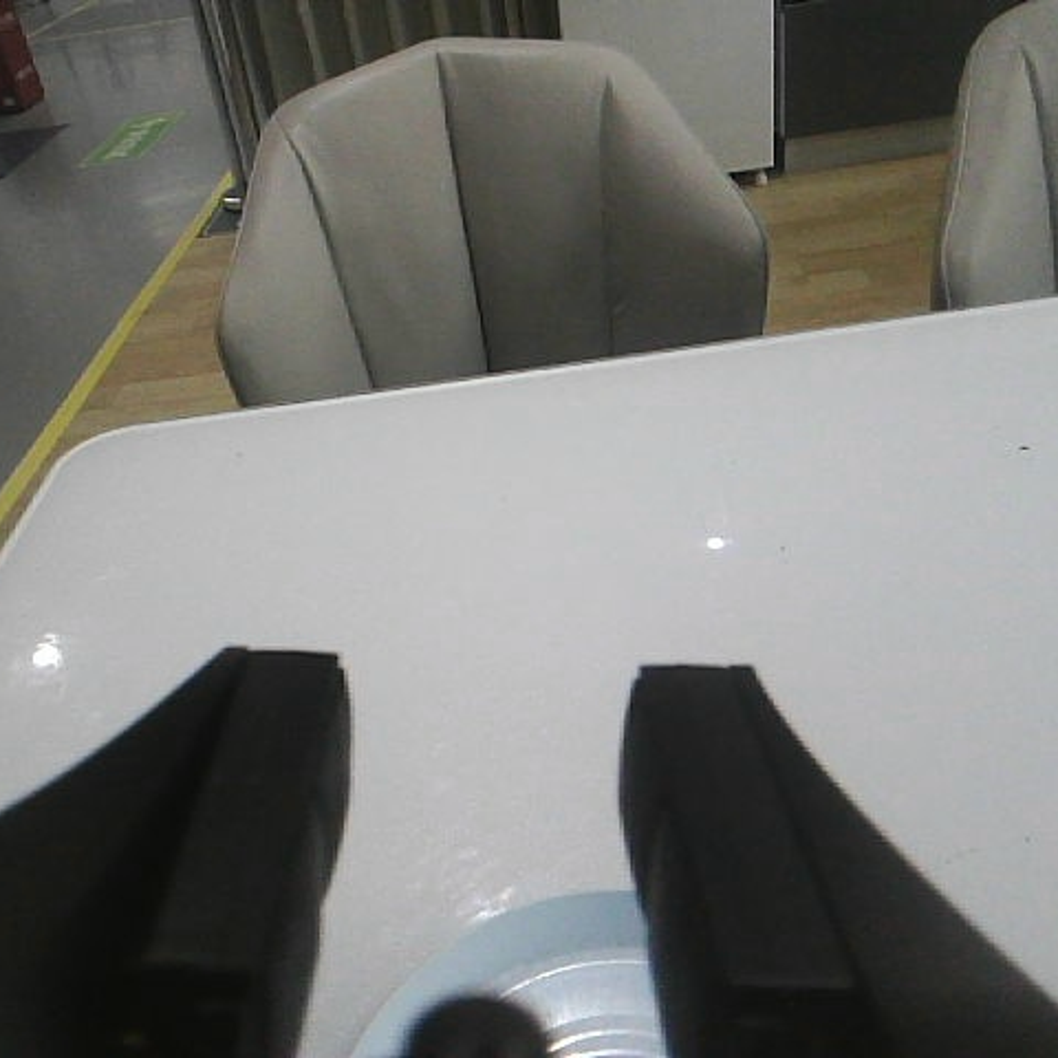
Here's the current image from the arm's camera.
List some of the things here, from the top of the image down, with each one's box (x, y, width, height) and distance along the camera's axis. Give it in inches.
1. gray upholstered chair: [220, 37, 547, 366], 40.7 in
2. round glass plate: [355, 893, 311, 165], 15.6 in

